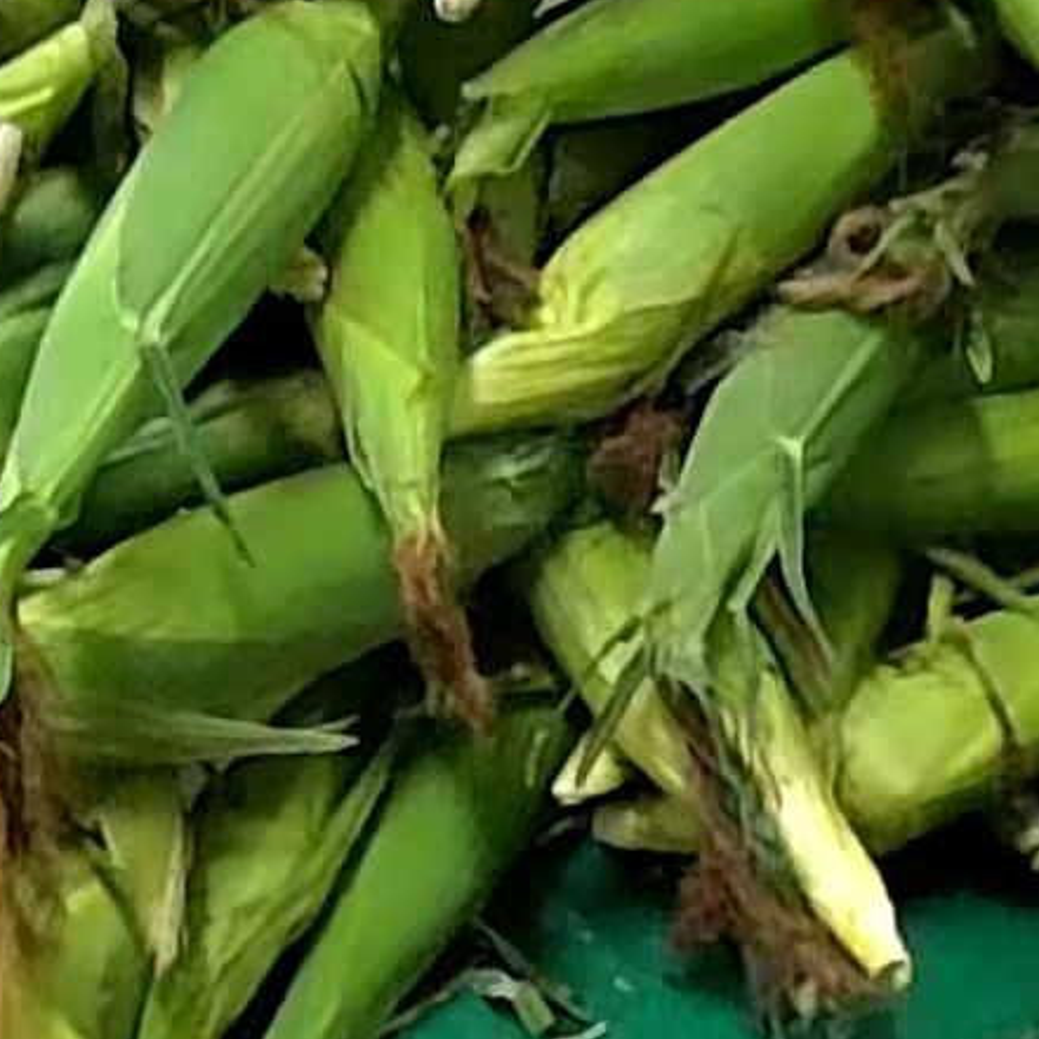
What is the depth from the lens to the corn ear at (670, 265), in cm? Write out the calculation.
Edge pixels: (454, 431), (872, 77)
True size across the line of sight ≈ 21.9 cm
Size in the image = √((872 − 454)² + (431 − 77)²) = 548 px
Focal length ≈ 1650 px
Distance from the camera = focal length × true size / size in the image = 1650 × 21.9 / 548 = 65.9 cm
